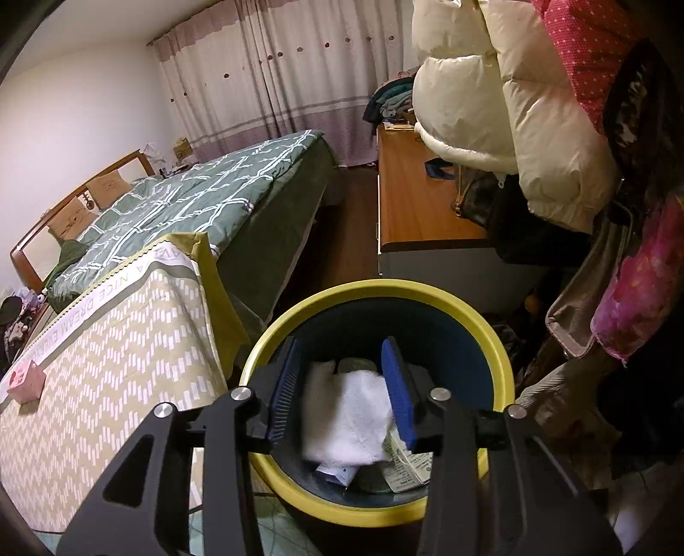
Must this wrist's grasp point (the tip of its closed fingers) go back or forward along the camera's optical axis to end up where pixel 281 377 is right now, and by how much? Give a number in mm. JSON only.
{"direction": "back", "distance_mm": 40}

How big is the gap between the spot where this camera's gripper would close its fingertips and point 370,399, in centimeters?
15.1

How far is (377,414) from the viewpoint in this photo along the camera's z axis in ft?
0.773

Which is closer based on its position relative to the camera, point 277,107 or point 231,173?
point 231,173

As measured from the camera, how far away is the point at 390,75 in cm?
208.7

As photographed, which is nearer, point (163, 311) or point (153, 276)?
point (163, 311)

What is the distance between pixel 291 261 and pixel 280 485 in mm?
1029

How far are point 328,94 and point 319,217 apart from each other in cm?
143.4

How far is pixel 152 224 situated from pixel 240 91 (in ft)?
7.166

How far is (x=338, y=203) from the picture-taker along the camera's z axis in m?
2.134

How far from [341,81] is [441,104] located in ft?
8.542

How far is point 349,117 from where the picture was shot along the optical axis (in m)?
2.344

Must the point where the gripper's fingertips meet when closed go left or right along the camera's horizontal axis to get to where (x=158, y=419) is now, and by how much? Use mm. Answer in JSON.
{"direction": "left", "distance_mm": 56}

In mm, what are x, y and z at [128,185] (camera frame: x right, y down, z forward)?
(-2061, -920, 1829)

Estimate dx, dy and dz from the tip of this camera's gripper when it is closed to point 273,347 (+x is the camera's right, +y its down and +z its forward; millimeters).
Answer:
(-66, 30, 118)

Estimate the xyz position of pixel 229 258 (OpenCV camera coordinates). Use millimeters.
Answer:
(-333, -66, 745)

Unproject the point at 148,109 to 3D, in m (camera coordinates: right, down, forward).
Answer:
(-2.329, -2.085, 2.046)

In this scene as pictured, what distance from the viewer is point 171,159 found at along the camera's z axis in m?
2.632

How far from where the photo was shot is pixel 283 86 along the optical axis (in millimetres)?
2185

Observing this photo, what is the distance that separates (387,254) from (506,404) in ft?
1.420

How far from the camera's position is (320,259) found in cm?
158.0

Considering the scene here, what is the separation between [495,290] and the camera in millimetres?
572

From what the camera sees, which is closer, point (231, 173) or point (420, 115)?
point (420, 115)

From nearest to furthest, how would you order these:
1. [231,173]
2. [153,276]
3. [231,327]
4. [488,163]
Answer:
[488,163] → [153,276] → [231,327] → [231,173]

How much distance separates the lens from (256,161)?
1396mm

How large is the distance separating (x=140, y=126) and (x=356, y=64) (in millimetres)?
2532

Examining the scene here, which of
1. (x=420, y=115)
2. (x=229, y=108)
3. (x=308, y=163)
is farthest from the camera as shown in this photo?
(x=229, y=108)
